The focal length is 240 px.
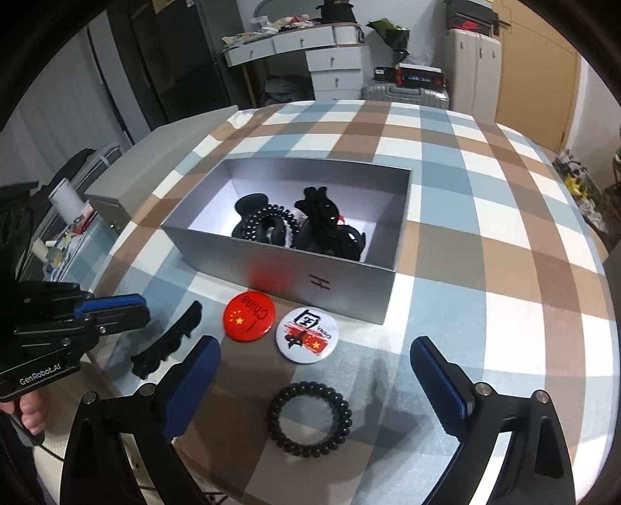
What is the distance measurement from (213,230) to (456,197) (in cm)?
25.8

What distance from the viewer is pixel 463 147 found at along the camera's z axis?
28.5 cm

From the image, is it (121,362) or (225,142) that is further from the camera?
(225,142)

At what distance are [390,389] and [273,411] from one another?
0.074 metres

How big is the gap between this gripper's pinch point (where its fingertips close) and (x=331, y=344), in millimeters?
26

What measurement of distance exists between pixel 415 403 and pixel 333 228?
12.4 cm

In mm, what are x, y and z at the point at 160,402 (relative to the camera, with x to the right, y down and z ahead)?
(-53, 44, 58)

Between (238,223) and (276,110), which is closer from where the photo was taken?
(238,223)

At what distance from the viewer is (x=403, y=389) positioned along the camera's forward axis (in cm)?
13.0

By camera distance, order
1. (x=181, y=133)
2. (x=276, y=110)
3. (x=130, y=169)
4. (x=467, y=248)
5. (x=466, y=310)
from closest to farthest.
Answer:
1. (x=466, y=310)
2. (x=467, y=248)
3. (x=130, y=169)
4. (x=181, y=133)
5. (x=276, y=110)

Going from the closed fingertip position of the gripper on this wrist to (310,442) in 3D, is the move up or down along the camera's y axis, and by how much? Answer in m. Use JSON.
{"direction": "down", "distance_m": 0.068}

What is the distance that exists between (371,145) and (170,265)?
0.304 m

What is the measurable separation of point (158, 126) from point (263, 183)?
2721 millimetres

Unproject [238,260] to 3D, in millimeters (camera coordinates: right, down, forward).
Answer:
(-54, -6, 157)

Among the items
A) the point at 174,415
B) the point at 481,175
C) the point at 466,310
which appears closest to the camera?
the point at 174,415

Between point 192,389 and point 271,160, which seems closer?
point 192,389

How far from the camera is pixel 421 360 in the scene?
9.7cm

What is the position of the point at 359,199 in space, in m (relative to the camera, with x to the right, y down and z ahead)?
(0.036, -0.060, 0.195)

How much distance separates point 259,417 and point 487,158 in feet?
1.367

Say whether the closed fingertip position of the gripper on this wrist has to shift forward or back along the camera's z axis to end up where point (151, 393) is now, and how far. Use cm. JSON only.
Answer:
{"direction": "back", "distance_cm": 6.8}

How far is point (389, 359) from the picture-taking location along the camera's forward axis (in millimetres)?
143

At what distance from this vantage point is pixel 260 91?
150.4 cm

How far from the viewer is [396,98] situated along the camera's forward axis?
0.927 meters

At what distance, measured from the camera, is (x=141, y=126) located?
5.895 ft

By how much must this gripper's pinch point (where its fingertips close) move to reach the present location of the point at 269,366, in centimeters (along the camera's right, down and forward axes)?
(-3.4, 3.0, 2.3)

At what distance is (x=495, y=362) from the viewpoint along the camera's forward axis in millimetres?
124

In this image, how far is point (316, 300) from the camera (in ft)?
0.527
